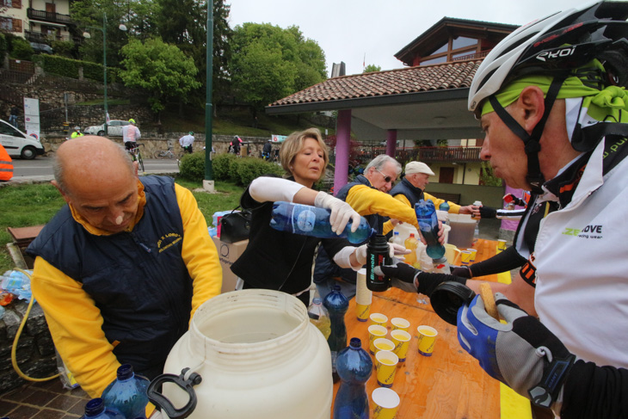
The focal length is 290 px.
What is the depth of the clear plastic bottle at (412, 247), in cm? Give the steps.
Opposite edges: (412, 232), (409, 264)
True size ≈ 34.5 cm
Size in the image = √((412 − 409)² + (264 − 232)²) = 32 px
Distance = focal length × true size ÷ size in the image = 290 × 34.5 ÷ 32 = 312.7 cm
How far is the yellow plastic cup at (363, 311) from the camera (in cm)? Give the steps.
Opposite edges: (363, 304), (363, 321)
True size ≈ 12.6 cm
Size in the image = 321 − 304 = 17 px
Distance = focal length × true size ÷ size in the image = 290 × 12.6 ÷ 17 = 214.9 cm
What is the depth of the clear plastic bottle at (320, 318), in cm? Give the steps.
Opposite edges: (311, 302), (329, 335)
True size ≈ 23.1 cm
Size in the image = √((329 − 311)² + (335 − 302)²) = 38 px
Distance = focal length × true size ÷ size in the image = 290 × 23.1 ÷ 38 = 176.3 cm
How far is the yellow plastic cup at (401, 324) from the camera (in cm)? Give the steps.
Opposite edges: (390, 322), (410, 324)
True size ≈ 13.2 cm
Size in the image = √((410 − 390)² + (324 − 322)²) = 20 px
Distance = focal length × true size ÷ size in the image = 290 × 13.2 ÷ 20 = 191.4 cm
